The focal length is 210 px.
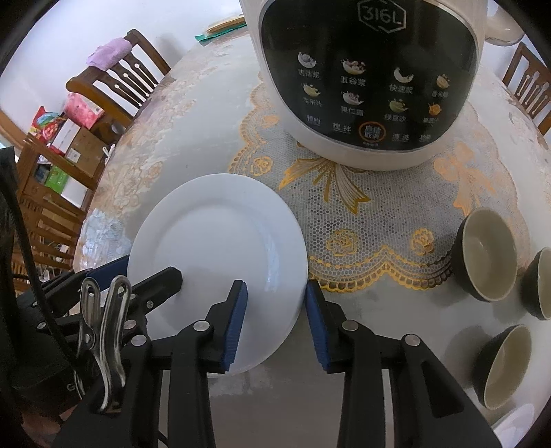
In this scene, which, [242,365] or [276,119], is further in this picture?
[276,119]

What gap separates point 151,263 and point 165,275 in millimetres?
41

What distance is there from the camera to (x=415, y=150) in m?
0.100

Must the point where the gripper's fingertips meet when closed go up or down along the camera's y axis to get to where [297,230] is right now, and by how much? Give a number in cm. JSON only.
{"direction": "up", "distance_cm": 3.7}

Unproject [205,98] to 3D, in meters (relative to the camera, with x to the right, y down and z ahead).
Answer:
(-0.100, -0.187, 0.242)

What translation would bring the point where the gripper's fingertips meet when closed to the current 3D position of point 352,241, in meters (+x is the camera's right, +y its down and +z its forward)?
(0.049, -0.030, 0.004)

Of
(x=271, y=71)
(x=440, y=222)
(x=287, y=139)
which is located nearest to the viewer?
(x=271, y=71)

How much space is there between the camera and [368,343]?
65mm

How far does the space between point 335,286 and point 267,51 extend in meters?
0.143

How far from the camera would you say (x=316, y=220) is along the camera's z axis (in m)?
0.144

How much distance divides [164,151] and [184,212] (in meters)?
0.116

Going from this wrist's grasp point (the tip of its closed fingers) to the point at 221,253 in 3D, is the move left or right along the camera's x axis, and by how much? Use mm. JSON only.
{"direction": "left", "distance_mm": 39}

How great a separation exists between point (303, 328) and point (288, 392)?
46mm

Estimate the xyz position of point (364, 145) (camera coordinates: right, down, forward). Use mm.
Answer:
(50, -49, 106)

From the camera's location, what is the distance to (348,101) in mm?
83

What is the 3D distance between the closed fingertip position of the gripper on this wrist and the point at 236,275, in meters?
0.029

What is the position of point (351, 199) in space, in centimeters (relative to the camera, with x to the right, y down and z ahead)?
(5.4, -2.3, 14.4)

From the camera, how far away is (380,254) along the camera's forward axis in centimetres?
12.6

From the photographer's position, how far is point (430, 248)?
0.118 m

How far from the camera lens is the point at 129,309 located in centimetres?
8.7

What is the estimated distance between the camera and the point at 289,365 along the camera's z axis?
0.113 meters

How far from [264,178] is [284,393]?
15.8 centimetres

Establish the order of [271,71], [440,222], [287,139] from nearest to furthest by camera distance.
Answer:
[271,71]
[440,222]
[287,139]

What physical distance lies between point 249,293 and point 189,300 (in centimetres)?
4.8

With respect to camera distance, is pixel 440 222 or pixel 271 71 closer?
pixel 271 71

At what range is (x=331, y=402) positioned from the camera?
98 mm

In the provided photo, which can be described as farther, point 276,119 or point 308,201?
point 276,119
